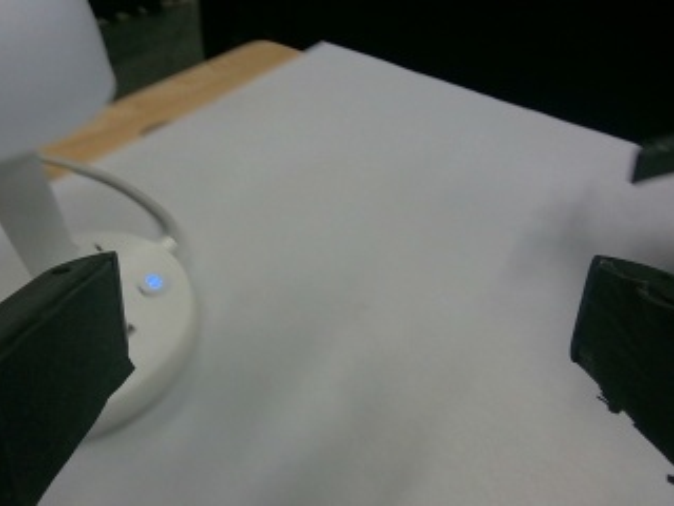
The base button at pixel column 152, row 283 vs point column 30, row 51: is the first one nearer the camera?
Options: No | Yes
No
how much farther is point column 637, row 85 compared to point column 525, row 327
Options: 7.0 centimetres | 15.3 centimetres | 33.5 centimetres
33.5 centimetres
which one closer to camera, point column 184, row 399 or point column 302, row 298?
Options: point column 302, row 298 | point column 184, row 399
point column 184, row 399
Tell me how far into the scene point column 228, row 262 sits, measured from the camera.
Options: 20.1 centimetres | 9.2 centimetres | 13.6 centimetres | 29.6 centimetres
29.6 centimetres
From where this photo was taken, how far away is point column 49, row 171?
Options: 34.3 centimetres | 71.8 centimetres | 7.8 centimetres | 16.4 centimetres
34.3 centimetres
